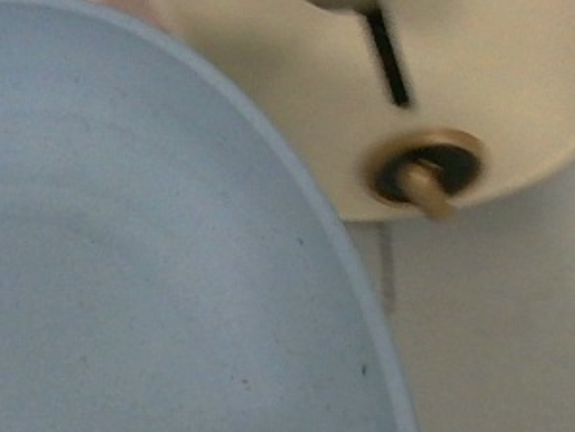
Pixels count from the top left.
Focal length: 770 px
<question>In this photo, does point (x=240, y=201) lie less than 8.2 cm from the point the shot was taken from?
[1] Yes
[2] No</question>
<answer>[2]</answer>
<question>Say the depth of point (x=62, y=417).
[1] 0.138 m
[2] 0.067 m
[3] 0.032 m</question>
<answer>[1]</answer>
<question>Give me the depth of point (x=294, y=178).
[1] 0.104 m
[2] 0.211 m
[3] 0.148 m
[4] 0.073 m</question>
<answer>[1]</answer>
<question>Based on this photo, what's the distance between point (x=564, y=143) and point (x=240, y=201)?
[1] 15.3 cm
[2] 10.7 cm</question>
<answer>[1]</answer>
